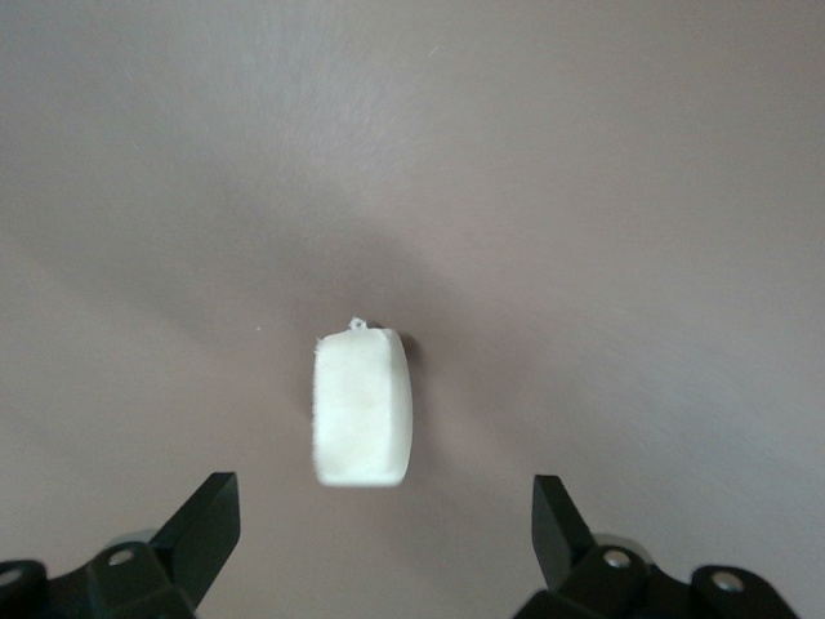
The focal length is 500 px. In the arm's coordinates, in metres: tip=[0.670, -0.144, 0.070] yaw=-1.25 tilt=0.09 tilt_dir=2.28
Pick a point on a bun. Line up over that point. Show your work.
Bun: pixel (364, 406)
Going straight down, the gripper lands at: (400, 450)
Offset right in the image: about -0.015 m
Offset up in the image: about 0.020 m
Image right, in the arm's axes = (cos(yaw), sin(yaw)) = (cos(-1.25), sin(-1.25)) = (0.315, -0.949)
Image up, in the arm's axes = (-sin(yaw), cos(yaw)) = (0.949, 0.315)
Move = offset right * image right + offset up * image up = -0.015 * (0.315, -0.949) + 0.020 * (0.949, 0.315) = (0.014, 0.021) m
New position = tip + move = (0.670, -0.144) + (0.014, 0.021) = (0.684, -0.123) m
Distance to move = sqrt(0.014^2 + 0.021^2) = 0.025 m
Already lined up (within 0.02 m)? 0.025 >= 0.02, so no
